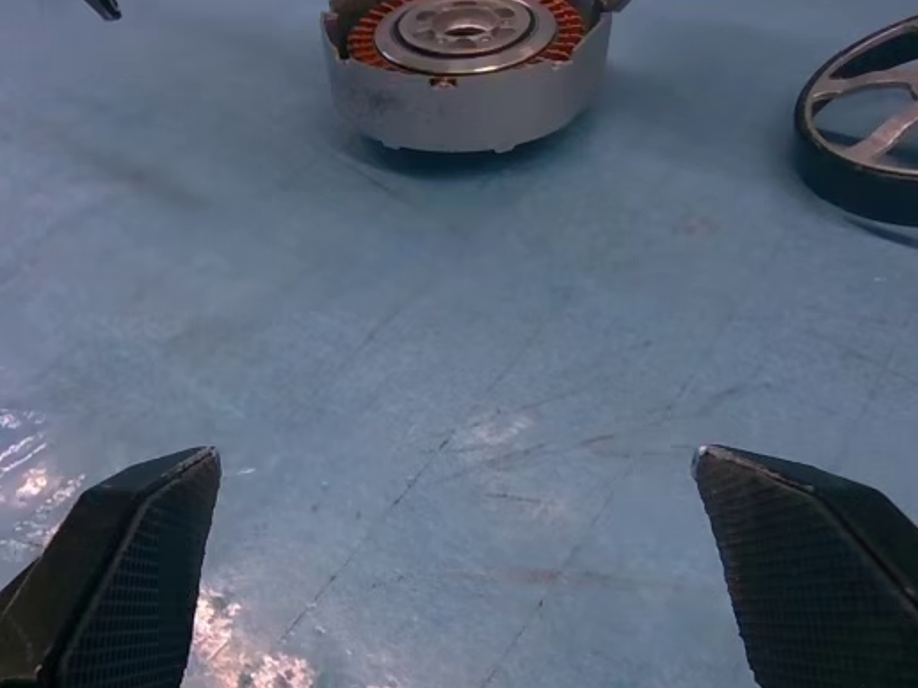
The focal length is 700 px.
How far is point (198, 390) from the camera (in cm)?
19.4
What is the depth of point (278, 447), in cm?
17.8
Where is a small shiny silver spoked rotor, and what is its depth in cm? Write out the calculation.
Location: (454, 31)
Endpoints: (376, 32), (555, 32)
Size in pixels = 555 − 376 = 179 px
Physical size ≈ 6.2 cm
Depth = focal length × physical size ÷ size in pixels = 700 × 6.2 ÷ 179 = 24.2 cm
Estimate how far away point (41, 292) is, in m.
0.229
